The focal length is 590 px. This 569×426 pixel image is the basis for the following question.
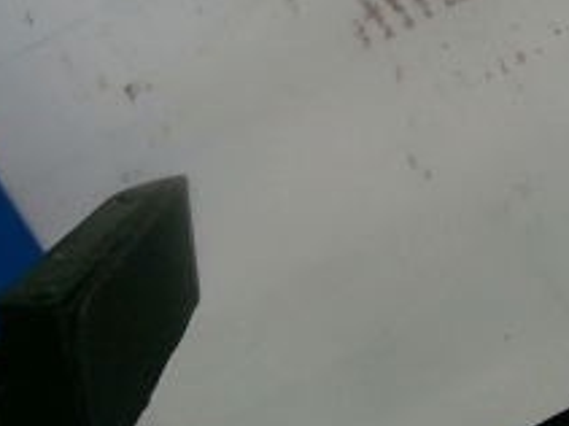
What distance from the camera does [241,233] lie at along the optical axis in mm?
306

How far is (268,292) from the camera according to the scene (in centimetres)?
31.1

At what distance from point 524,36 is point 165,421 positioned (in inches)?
10.79

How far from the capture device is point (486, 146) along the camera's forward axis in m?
0.290

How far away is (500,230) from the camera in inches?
11.68

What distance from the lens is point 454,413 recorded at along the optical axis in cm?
31.6

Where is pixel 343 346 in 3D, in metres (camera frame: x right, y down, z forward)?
(0.032, 0.070, 0.313)

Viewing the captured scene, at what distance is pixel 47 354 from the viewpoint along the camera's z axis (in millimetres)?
71

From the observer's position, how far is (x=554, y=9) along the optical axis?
10.82 inches

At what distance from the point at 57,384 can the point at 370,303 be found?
0.248 metres

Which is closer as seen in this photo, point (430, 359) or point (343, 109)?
point (343, 109)

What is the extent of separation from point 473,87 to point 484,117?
0.016m

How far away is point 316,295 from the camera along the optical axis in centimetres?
30.9

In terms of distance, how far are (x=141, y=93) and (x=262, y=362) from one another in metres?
0.151

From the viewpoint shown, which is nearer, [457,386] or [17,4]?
[17,4]

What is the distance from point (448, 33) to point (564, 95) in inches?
2.70

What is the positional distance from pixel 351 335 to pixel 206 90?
0.147 metres

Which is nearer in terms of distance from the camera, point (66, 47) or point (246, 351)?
point (66, 47)

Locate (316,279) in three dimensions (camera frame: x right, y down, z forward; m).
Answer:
(0.018, 0.034, 0.308)

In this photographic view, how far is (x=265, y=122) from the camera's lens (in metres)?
0.295

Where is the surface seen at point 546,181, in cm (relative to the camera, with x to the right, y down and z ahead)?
(13.7, -1.6, 29.1)
